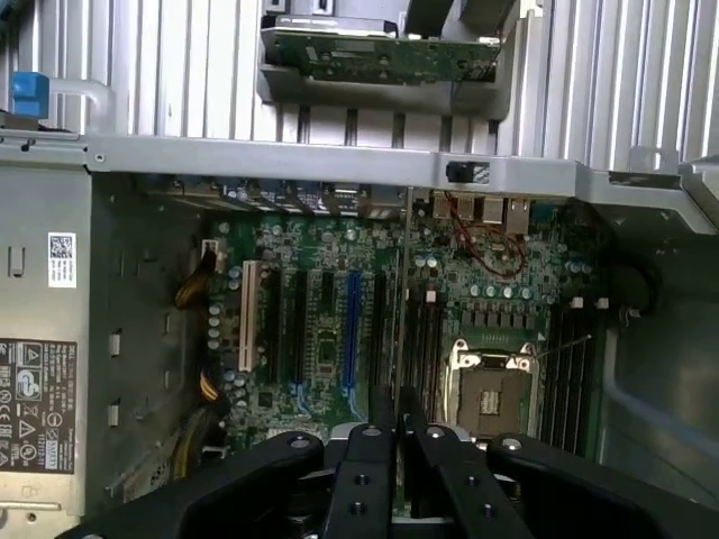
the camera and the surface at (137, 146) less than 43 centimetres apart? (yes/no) Yes
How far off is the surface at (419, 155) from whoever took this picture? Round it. 20 centimetres
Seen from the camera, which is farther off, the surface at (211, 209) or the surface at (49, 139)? The surface at (211, 209)
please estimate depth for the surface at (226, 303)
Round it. 35 centimetres
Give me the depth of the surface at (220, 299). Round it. 35 centimetres
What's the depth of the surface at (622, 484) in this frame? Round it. 8 centimetres
